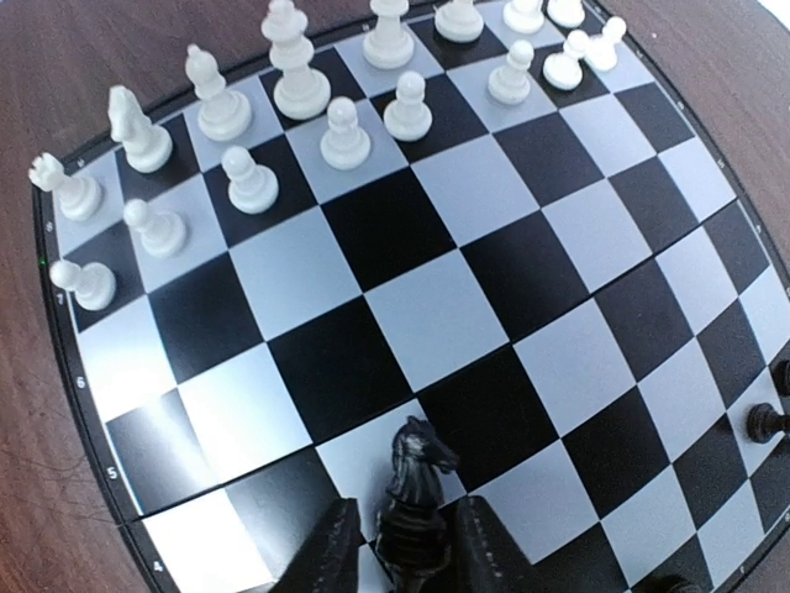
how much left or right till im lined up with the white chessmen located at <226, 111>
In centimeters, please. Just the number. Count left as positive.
6.0
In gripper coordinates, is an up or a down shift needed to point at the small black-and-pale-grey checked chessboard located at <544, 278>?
up
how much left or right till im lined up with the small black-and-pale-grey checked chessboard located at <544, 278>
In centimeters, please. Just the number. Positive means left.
-4.2
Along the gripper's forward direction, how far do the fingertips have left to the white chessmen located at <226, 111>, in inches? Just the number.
2.9
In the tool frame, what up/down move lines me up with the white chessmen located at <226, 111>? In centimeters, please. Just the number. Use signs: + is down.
-9.3
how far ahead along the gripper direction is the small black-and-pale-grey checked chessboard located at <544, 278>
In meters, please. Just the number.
0.053
